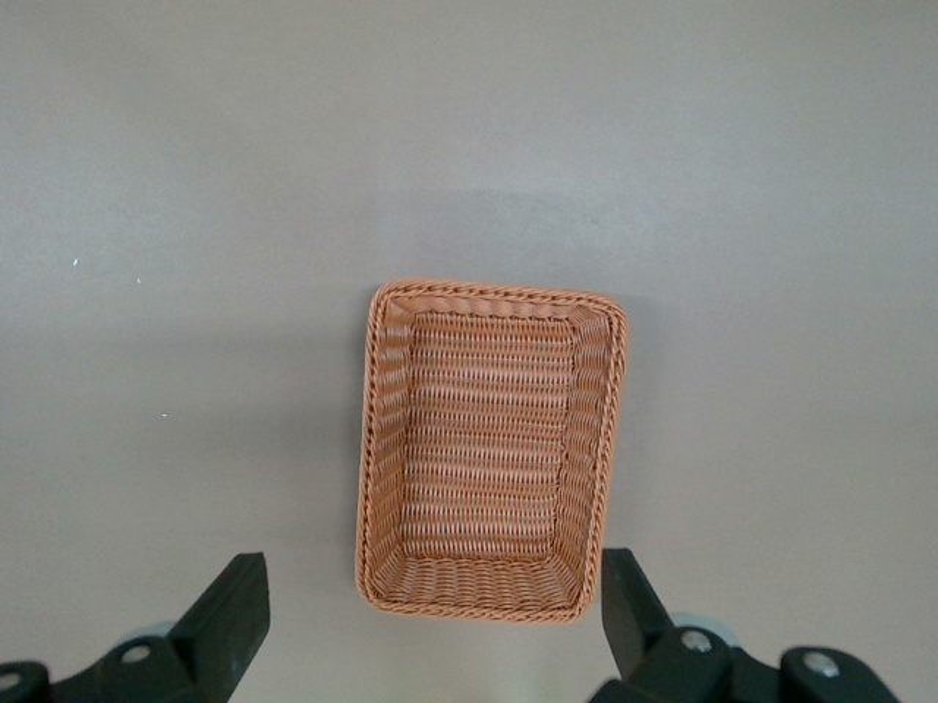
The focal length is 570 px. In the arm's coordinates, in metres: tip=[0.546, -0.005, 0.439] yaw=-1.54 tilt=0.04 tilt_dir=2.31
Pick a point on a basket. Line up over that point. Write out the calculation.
Basket: pixel (493, 381)
Where the gripper would land: (470, 352)
Error right in the image ≈ 0.023 m
Error up in the image ≈ -0.032 m
Image right, in the arm's axes = (cos(yaw), sin(yaw)) = (cos(-1.54), sin(-1.54)) = (0.031, -1.000)
Image up, in the arm's axes = (-sin(yaw), cos(yaw)) = (1.000, 0.031)
Move = error right * image right + error up * image up = 0.023 * (0.031, -1.000) + (-0.032) * (1.000, 0.031) = (-0.031, -0.024) m
Goal = tip + move = (0.546, -0.005) + (-0.031, -0.024) = (0.515, -0.029) m
Distance to move = sqrt((-0.031)^2 + (-0.024)^2) = 0.039 m
Lined up before the move (within 0.02 m)? 0.039 >= 0.02, so no
